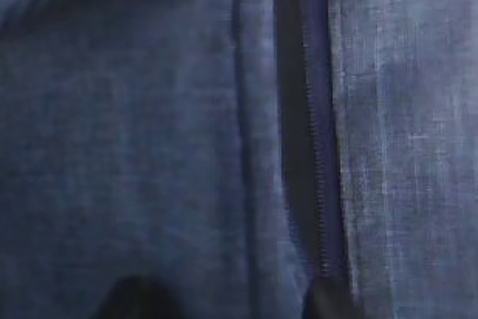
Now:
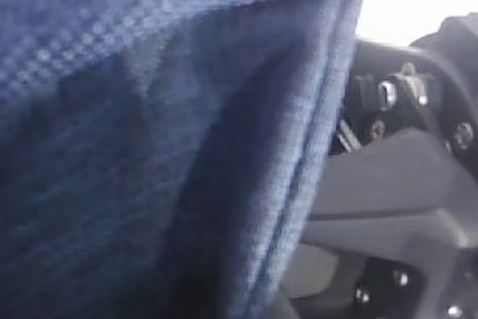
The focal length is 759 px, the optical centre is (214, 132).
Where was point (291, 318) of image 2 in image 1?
on the gripper
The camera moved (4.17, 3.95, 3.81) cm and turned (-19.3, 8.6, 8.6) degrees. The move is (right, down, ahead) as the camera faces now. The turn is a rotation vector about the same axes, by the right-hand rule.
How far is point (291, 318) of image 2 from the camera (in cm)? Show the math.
Same point in image 1: it moves with the camera, so can't triangulate
Estimated depth ≈ 10.2 cm
